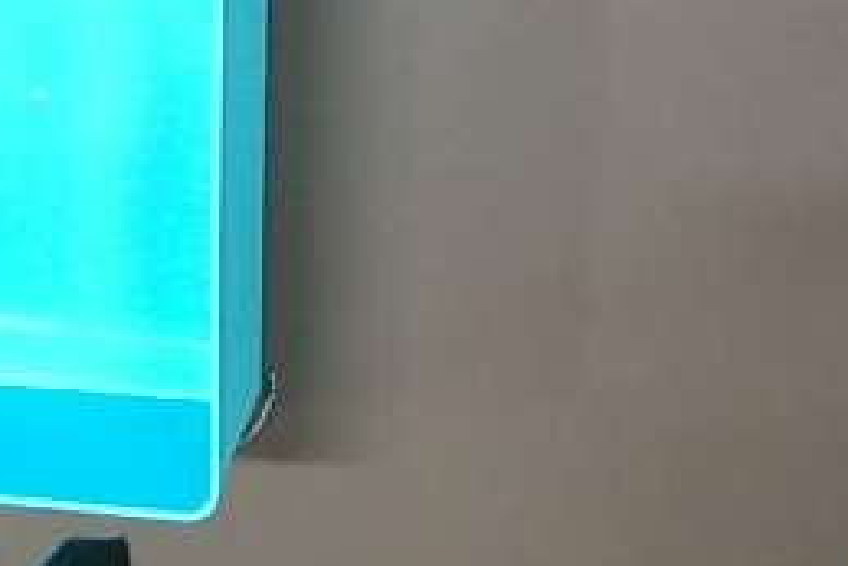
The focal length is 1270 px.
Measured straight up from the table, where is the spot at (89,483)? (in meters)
0.087 meters
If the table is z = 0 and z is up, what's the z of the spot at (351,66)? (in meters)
0.000 meters
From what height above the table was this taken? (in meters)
0.597 meters
